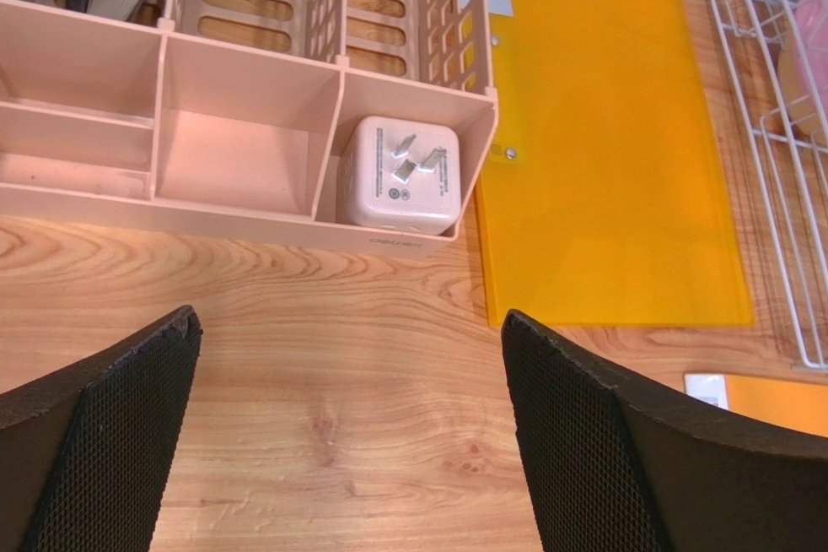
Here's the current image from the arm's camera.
If the white power adapter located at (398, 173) should be pushed away from the yellow folder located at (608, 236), do the fingers go on its left or right side in the camera image?
(a) left
(b) right
(b) right

Reading this image like a line of English text, which would you reach first, the yellow folder or the white power adapter?
(a) the yellow folder
(b) the white power adapter
(b) the white power adapter

